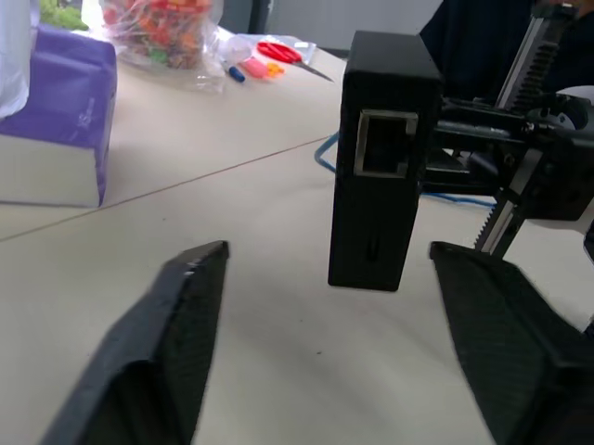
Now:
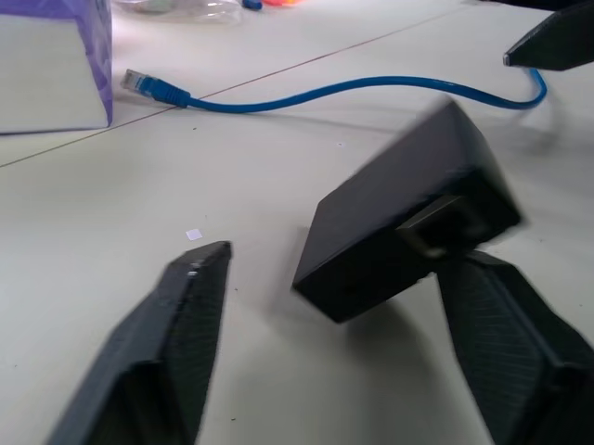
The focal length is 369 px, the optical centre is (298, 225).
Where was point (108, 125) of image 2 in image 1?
[98, 197]
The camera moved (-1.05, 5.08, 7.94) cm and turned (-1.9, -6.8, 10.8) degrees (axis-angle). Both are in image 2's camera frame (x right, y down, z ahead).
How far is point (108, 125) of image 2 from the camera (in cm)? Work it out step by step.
Same point in image 1: (98, 197)
Lens distortion: small
Without the rotation = (98, 197) rotated by (1.9, 6.8, -10.8) degrees = (148, 219)
Shift in y = 219 − 125 = 94 px
Pixels from centre = 219 − 225 = -6 px
Depth = (focal length × move down − pixels from centre × move ahead) ÷ shift = (369 × 5.08 − (-6) × 7.94) ÷ 94 = (1874.52 − (-47.64)) ÷ 94 = 1922.16 ÷ 94 = 20.4 cm
